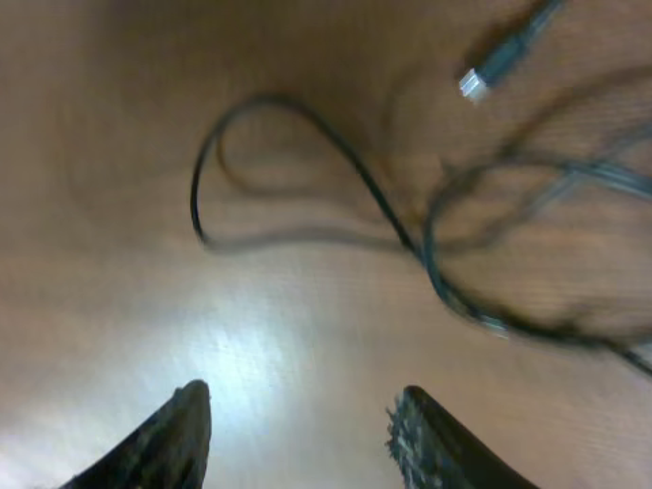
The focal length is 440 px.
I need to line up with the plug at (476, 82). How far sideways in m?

0.059 m to the right

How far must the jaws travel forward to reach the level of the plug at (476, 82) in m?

~0.094 m

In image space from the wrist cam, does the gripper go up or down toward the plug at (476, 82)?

up

